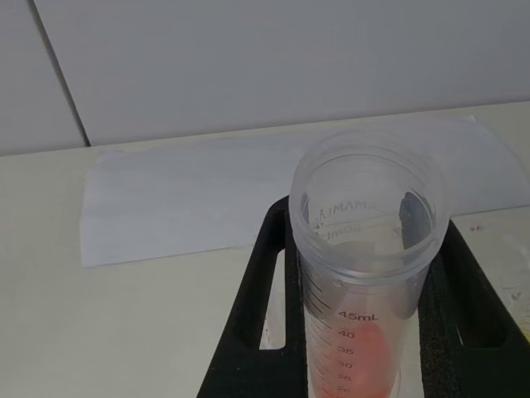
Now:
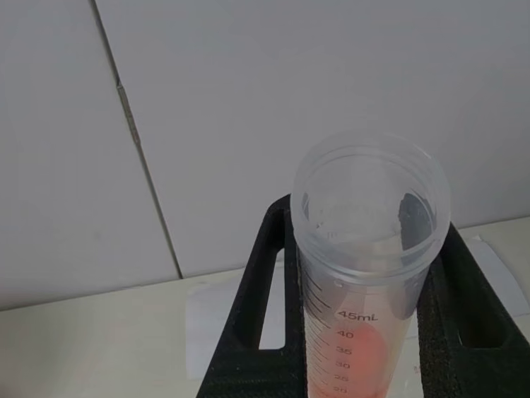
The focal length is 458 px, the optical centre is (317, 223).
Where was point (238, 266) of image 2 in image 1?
[169, 135]
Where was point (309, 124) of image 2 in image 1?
out of view
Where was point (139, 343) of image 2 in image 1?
[25, 217]
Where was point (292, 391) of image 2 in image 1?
on the gripper
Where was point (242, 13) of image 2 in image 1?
out of view
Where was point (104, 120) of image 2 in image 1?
out of view
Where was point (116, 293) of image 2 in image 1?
[2, 158]
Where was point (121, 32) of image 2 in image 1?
out of view
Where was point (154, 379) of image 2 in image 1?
[40, 261]
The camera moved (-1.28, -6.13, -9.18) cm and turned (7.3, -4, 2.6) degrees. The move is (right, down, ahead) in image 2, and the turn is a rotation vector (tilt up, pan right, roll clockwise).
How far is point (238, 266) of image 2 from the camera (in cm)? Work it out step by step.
In image 1: (169, 135)
Lens distortion: small
With the camera's turn undone = (169, 135) rotated by (-7.3, 4, -2.6) degrees = (203, 201)
Disparity in y = 201 - 266 = -65 px
Pixels from centre = 201 - 223 = -22 px
Depth = (focal length * move down - pixels from centre * move ahead) / disparity = (458 * (-6.13) - (-22) * (-9.18)) / (-65) = (-2807.54 - 201.96) / (-65) = -3009.5 / (-65) = 46.3 cm
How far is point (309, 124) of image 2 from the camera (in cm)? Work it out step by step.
In image 1: out of view, so can't triangulate
Depth by eye ~ 37.4 cm
